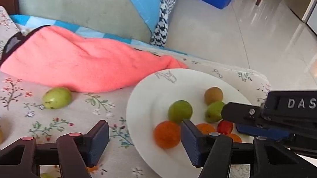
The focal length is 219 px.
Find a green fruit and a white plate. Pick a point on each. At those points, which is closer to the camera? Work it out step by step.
Green fruit: at (57, 97), depth ≈ 24.6 cm
White plate: at (142, 101), depth ≈ 28.1 cm
Depths: 24.6 < 28.1
Answer: green fruit
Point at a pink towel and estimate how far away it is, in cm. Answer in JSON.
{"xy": [93, 61], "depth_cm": 30.4}
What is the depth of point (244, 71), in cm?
41.4
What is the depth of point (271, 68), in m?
1.136
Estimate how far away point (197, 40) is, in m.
1.155
